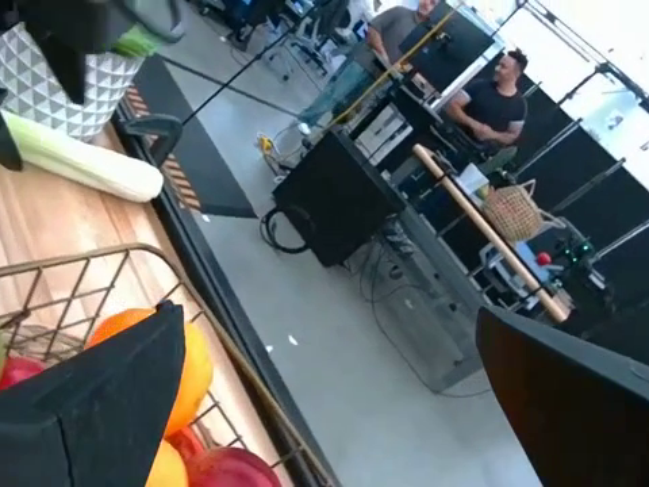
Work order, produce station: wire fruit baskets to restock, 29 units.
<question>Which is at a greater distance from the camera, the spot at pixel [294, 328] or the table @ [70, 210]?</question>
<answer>The spot at pixel [294, 328]</answer>
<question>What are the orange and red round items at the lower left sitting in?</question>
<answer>They are sitting in a wire basket.</answer>
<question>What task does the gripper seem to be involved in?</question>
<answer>Handling fruit or vegetables</answer>
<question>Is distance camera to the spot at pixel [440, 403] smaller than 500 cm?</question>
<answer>Yes</answer>
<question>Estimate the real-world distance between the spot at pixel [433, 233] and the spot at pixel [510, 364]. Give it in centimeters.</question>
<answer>269 cm</answer>
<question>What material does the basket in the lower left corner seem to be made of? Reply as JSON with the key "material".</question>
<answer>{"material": "metal wire"}</answer>
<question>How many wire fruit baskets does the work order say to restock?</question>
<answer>The work order says to restock 29 units.</answer>
